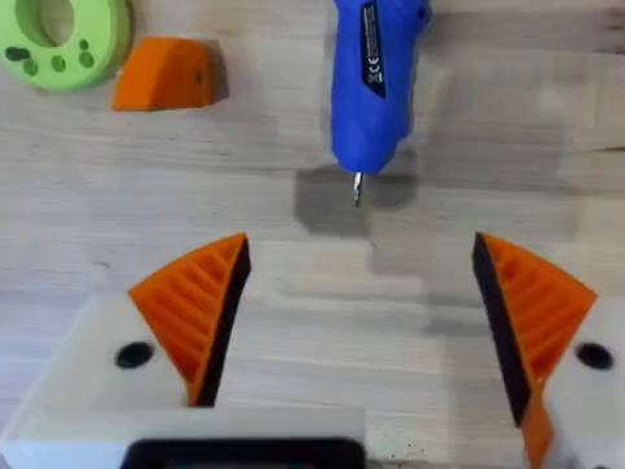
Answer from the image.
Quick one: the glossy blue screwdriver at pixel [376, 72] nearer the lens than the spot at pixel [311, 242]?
yep

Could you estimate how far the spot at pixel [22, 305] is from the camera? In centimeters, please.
about 39.7 centimeters

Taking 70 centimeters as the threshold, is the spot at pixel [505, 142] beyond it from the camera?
nope

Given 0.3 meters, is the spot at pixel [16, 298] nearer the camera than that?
nope

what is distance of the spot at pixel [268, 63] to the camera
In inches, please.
about 12.3 inches

